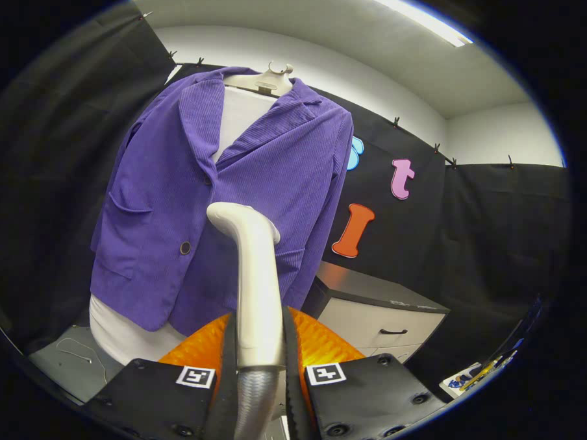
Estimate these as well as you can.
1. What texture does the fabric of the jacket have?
Fine ribbed lines
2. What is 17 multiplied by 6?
It is 102
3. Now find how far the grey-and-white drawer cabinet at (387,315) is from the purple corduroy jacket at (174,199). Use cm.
58.4
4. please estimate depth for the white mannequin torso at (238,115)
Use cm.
34.6
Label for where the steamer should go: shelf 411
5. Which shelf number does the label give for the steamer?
The label gives shelf 411.
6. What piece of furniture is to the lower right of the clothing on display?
It is a cabinet with pale drawers and a dark top.
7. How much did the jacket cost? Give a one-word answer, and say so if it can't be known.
Unknown
